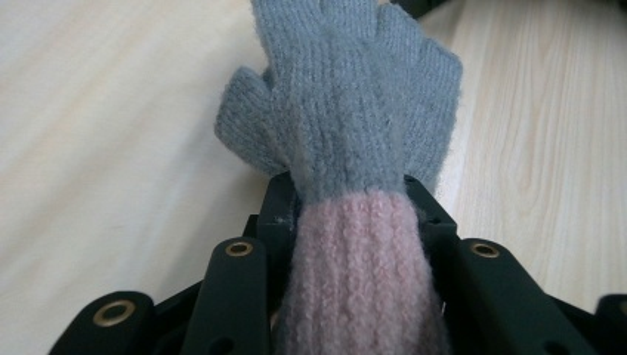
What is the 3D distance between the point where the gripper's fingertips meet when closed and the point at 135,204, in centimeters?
8.6

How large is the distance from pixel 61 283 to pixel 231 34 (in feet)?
0.448

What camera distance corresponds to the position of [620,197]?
0.593 ft

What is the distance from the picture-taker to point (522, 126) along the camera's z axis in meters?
0.186

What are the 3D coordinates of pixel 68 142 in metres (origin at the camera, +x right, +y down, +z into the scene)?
(-0.103, -0.015, 0.135)

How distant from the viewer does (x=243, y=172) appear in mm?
145

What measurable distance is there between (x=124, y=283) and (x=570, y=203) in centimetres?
22.0

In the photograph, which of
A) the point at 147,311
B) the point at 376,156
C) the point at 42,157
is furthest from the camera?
the point at 42,157

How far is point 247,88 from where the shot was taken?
10.5cm

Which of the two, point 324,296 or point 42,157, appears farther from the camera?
point 42,157

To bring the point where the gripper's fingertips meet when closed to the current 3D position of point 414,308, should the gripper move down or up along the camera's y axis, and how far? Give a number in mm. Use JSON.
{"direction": "down", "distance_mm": 21}

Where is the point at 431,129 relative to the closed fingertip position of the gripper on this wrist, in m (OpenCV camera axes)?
(0.037, -0.026, 0.017)

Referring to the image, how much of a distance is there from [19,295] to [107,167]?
5.3 cm

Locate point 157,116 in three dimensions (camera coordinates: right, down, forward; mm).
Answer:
(-71, -28, 147)

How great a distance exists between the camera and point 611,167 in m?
0.188

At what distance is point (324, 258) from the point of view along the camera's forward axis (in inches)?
2.87

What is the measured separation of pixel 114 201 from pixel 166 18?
10.1 centimetres

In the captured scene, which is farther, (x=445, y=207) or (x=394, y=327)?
(x=445, y=207)

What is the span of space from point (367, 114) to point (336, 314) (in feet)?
0.170

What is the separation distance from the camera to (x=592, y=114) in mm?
201

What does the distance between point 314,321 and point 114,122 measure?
0.128m

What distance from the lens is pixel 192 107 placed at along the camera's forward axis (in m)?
0.151

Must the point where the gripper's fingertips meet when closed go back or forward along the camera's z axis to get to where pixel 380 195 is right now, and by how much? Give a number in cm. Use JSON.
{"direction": "back", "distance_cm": 3.4}

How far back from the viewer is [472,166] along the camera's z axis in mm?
169

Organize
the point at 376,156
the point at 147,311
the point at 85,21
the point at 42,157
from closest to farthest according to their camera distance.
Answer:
the point at 147,311 < the point at 376,156 < the point at 42,157 < the point at 85,21

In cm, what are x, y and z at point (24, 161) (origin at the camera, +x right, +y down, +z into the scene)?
(-11.7, -0.6, 12.9)

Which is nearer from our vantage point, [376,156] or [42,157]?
[376,156]
